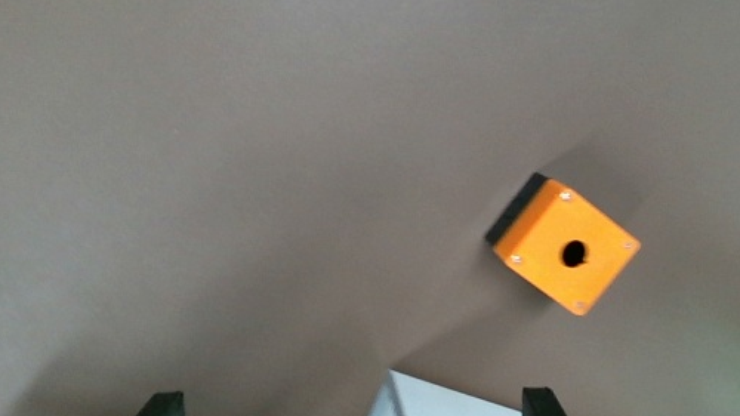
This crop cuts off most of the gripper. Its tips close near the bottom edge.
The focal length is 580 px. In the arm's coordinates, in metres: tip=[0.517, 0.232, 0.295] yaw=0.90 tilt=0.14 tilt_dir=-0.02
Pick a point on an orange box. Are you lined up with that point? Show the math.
Orange box: pixel (554, 237)
Where the gripper would land: (340, 181)
Error right in the image ≈ 0.155 m
Error up in the image ≈ -0.034 m
Image right, in the arm's axes = (cos(yaw), sin(yaw)) = (cos(0.90), sin(0.90)) = (0.622, 0.783)
Image up, in the arm's axes = (-sin(yaw), cos(yaw)) = (-0.783, 0.622)
Move = error right * image right + error up * image up = 0.155 * (0.622, 0.783) + (-0.034) * (-0.783, 0.622) = (0.123, 0.100) m
New position = tip + move = (0.517, 0.232) + (0.123, 0.100) = (0.640, 0.332) m
Distance to move = sqrt(0.123^2 + 0.100^2) = 0.159 m
Lined up (within 0.02 m)? 0.159 >= 0.02, so no
